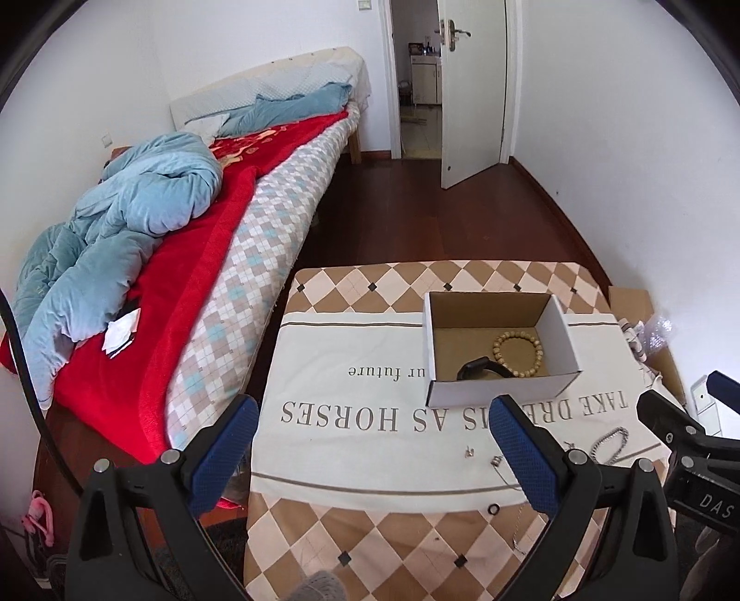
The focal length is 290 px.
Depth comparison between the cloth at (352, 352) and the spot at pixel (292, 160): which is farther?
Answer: spot at pixel (292, 160)
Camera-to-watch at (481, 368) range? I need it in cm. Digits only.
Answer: 32.9
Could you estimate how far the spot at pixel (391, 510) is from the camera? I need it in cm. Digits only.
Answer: 24.8
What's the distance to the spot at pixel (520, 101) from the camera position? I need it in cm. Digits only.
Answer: 140.7
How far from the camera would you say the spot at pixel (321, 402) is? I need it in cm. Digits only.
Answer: 33.7
